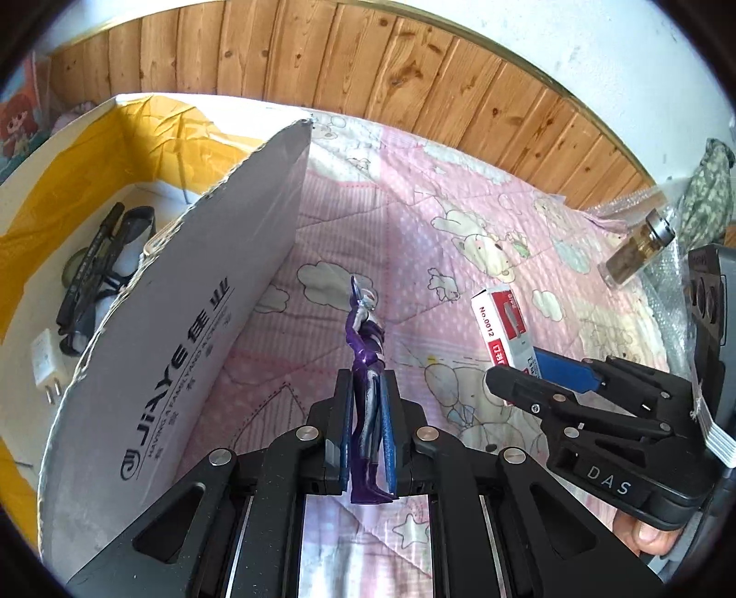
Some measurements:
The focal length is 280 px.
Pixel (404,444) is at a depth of 0.072 metres.
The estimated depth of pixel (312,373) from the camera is 0.184 metres.
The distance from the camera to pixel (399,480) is 0.063 metres.
